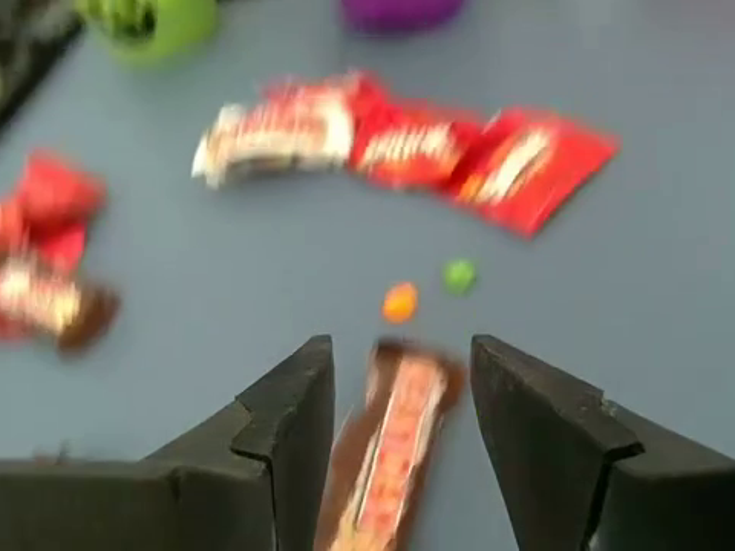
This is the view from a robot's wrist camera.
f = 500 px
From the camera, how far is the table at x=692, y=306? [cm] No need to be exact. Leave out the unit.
21
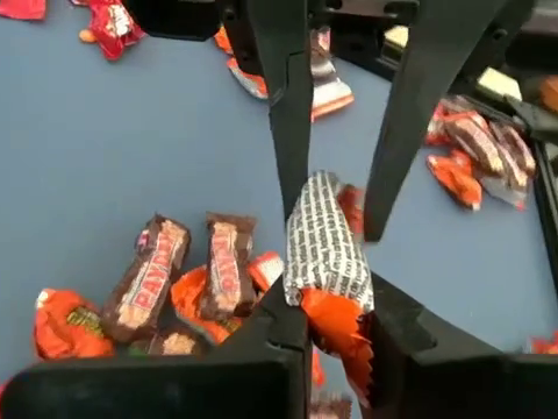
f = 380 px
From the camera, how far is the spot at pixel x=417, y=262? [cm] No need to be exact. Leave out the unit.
35
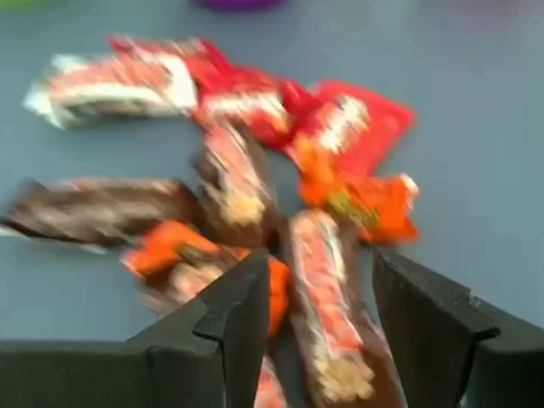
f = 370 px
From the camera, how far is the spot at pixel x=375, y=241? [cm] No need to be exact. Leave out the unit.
18
